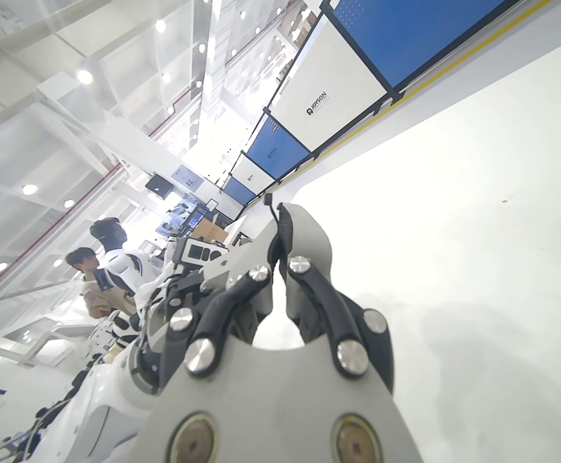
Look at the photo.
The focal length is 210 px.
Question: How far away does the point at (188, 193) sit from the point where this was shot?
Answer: 421.2 cm

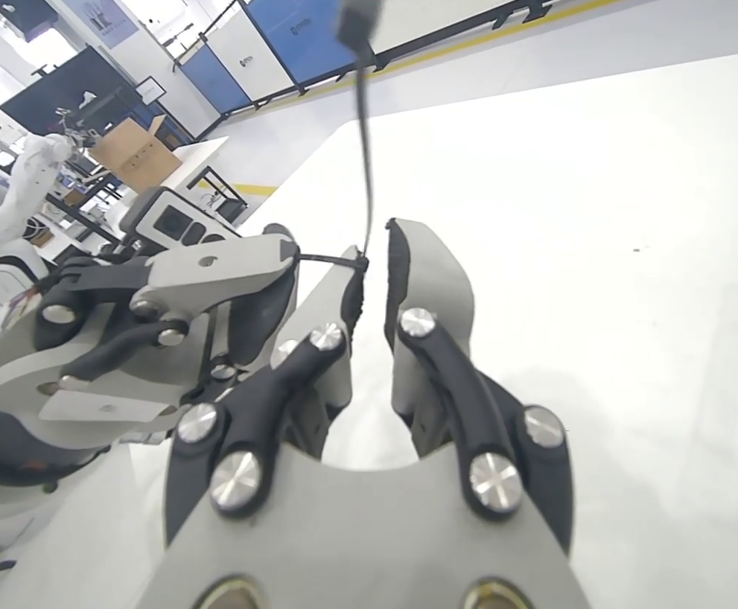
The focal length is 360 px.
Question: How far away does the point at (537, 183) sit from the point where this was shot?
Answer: 28.7 cm

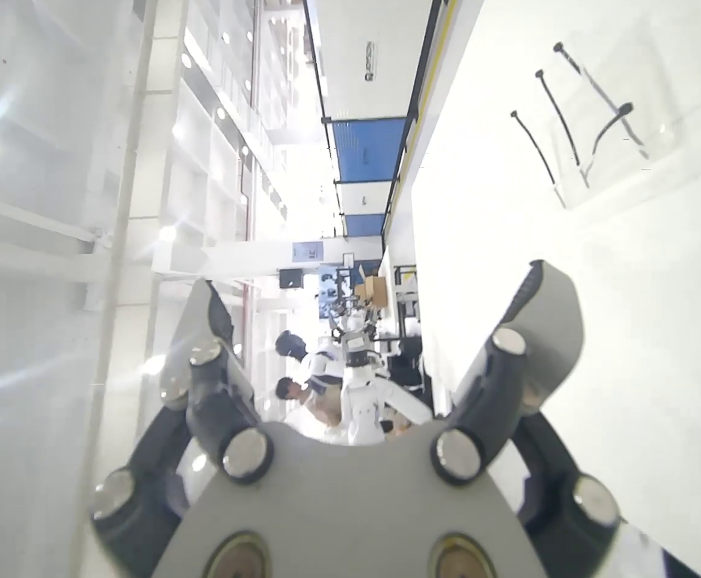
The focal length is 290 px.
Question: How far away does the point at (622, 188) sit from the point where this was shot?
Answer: 18.7 cm

